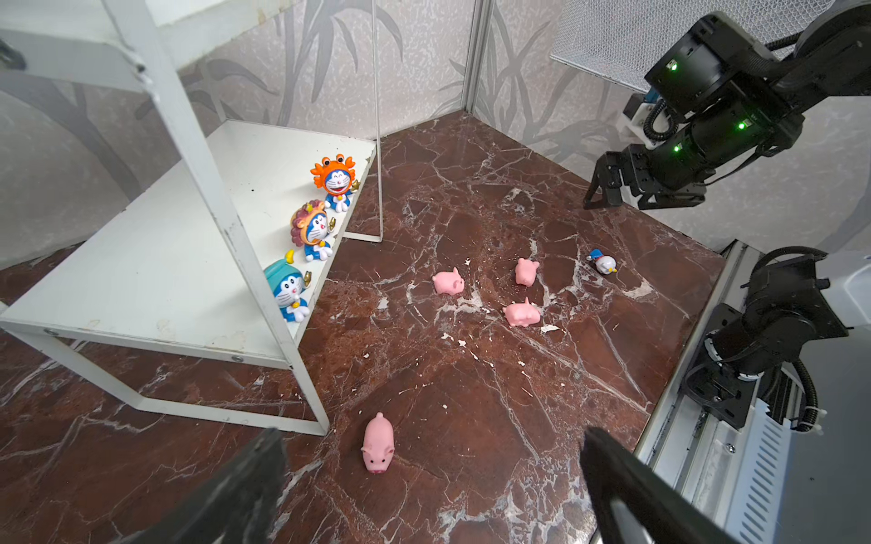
fingertip plane to the pink pig at 378,443 ... 142mm
L/R of the pink pig at 378,443 w.r.t. gripper ... Left
